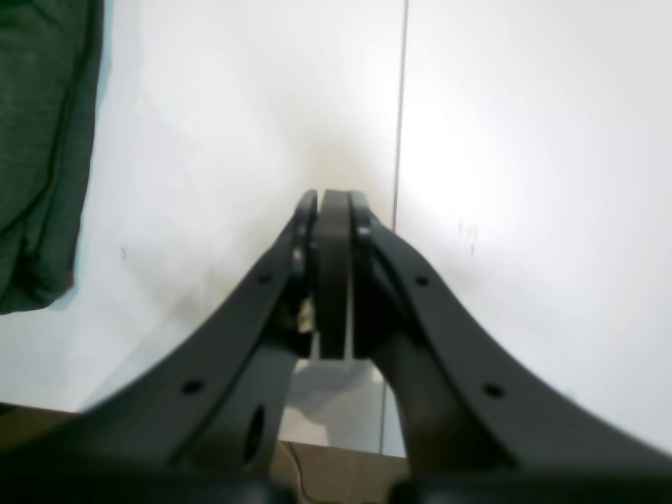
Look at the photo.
Camera-to-spot at pixel (500, 373) range, in metres?
around 0.060 m
Depth reading at the table at (591, 175), in metres?
around 0.161 m
How much distance lies between the table at (591, 175) and the spot at pixel (228, 288), point to point, in metres?
around 0.175 m
Which has the larger depth value, the spot at pixel (615, 134) or the spot at pixel (80, 446)?
the spot at pixel (615, 134)
The spot at pixel (145, 122) to the spot at pixel (660, 243), how far, in metres?
around 0.241 m
Can you tell how far the spot at pixel (166, 292) is from the camera, in metres?
around 0.203 m
